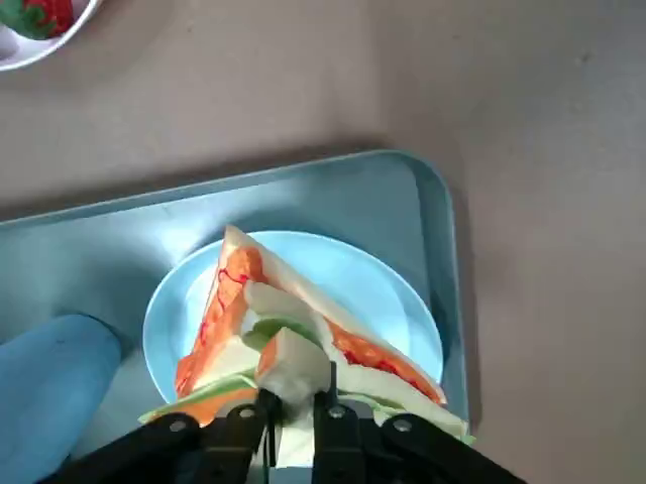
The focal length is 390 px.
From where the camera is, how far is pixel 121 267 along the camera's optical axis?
9.71 inches

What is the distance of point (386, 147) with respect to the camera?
20.7 cm

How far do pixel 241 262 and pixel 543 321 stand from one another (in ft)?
0.654

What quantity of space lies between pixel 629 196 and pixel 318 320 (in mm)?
183

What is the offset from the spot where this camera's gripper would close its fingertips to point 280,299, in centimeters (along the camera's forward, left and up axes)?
(-1.1, 0.8, 3.4)

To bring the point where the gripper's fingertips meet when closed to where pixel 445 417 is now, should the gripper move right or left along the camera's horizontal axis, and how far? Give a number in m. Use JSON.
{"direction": "right", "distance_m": 0.054}

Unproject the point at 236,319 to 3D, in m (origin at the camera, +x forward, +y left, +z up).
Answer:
(0.137, 0.031, -0.027)

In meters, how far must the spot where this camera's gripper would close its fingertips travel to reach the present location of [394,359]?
0.038

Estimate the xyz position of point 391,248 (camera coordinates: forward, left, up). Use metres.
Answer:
(0.226, -0.039, -0.003)

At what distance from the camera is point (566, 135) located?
19.7cm

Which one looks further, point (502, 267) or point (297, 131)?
point (502, 267)

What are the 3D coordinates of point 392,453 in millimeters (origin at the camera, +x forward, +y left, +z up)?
(100, -17, -54)

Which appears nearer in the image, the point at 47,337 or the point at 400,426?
the point at 400,426

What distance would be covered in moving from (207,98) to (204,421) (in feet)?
0.510

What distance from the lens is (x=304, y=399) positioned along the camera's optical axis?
0.406ft

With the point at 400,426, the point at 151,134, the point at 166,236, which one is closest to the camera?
the point at 400,426

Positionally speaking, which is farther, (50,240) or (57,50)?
(50,240)

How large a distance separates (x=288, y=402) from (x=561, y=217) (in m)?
0.182

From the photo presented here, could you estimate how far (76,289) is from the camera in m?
0.258

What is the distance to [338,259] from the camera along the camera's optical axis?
0.220 meters

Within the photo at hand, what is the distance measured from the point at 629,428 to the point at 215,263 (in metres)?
0.311

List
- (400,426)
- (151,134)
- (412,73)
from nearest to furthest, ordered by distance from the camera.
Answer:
(400,426)
(412,73)
(151,134)

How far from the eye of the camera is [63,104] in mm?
211

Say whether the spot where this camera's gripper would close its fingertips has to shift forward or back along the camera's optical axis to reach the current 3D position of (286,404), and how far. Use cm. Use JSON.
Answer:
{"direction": "back", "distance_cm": 3.1}

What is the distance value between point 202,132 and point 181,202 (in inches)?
1.65

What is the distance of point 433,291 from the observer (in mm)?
236

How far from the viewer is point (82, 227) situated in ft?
0.777
